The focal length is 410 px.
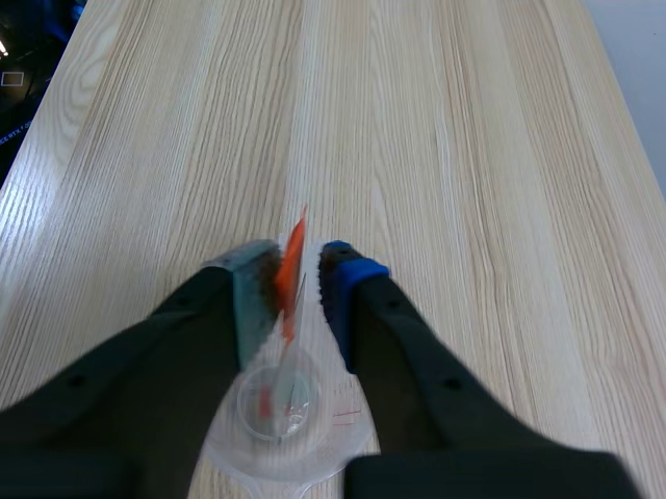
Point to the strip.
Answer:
[292, 262]

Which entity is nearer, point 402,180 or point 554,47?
point 402,180

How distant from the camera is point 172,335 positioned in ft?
0.241

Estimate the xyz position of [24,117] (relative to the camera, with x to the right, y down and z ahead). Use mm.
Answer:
(-682, -280, 870)

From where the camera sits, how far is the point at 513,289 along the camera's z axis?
0.342 meters

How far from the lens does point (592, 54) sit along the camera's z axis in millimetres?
514

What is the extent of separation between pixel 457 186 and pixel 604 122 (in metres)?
0.228

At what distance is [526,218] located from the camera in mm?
378

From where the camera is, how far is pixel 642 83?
0.582 metres

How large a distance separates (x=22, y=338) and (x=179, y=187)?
0.473ft

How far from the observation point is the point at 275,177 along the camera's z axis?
1.120 feet

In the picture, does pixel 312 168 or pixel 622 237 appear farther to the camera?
pixel 622 237

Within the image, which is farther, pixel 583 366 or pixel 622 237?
pixel 622 237

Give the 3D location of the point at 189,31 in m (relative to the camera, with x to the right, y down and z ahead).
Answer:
(-0.145, -0.210, 0.391)

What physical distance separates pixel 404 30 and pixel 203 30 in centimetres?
21.9

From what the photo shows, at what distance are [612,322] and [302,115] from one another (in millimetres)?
329

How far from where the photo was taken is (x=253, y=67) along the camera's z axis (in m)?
0.389

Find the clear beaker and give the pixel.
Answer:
(278,421)

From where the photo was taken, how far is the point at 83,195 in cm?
30.0
